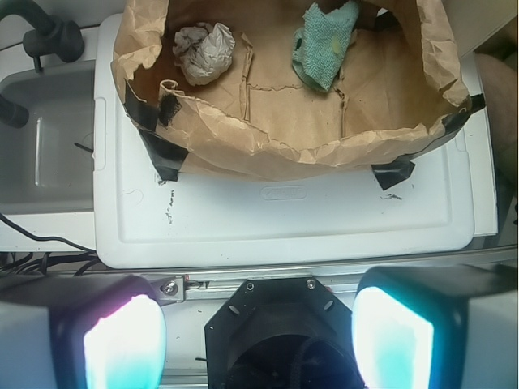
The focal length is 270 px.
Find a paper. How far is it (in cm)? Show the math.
Position in the image: (204, 52)
Edge pixels: (196, 26), (213, 80)
Size in pixels = sqrt((213 - 196)**2 + (80 - 26)**2) = 57 px
True size ~ 5.2 cm
Depth = focal length * true size / size in pixels = 270 * 5.2 / 57 = 24.6 cm
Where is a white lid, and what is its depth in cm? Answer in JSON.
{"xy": [284, 219], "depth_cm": 27.5}
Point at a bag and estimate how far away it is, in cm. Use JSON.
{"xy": [323, 149], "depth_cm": 15.2}
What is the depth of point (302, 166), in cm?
15.5
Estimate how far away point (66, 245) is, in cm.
28.9
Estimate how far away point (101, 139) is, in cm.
28.6
